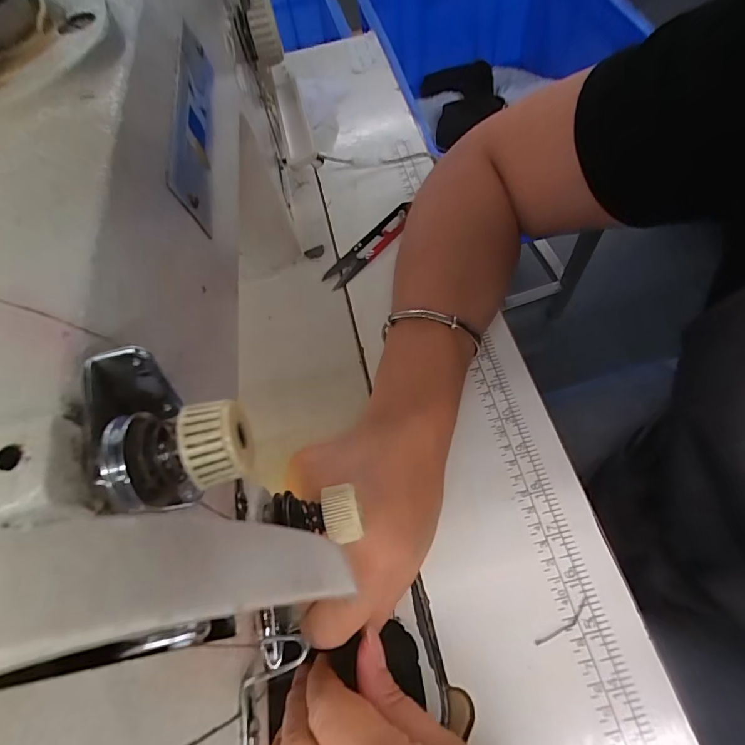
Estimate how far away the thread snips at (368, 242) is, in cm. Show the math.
Opposite edges: (325, 281), (411, 202)
True size ≈ 10.0 cm
Size in the image = sqrt((411 - 325)^2 + (281 - 202)^2) = 117 px
Focal length ≈ 430 px
Depth = focal length * true size / size in the image = 430 * 10.0 / 117 = 36.8 cm
